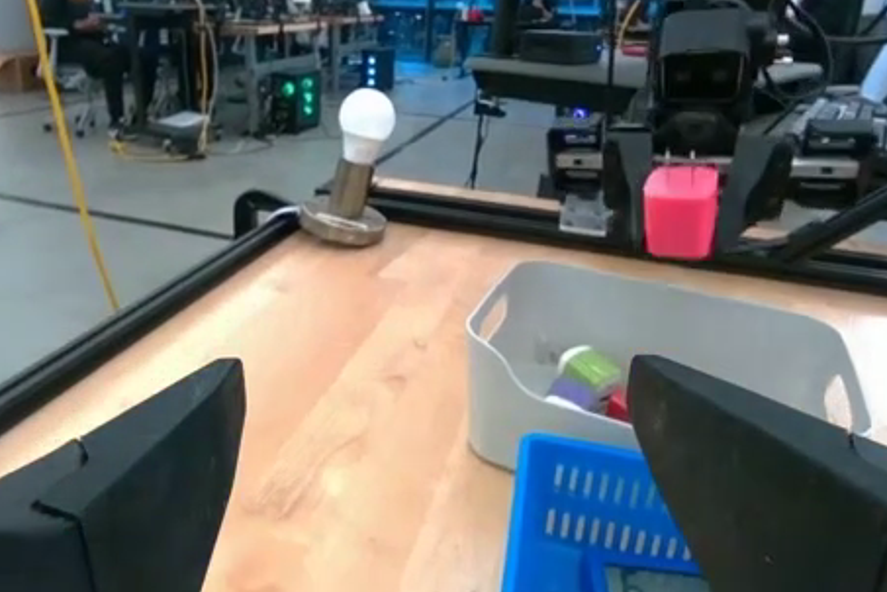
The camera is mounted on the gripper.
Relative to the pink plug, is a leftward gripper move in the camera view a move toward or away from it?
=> Away from
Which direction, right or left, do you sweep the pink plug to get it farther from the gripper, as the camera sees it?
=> Right
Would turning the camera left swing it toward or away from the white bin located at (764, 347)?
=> Away from
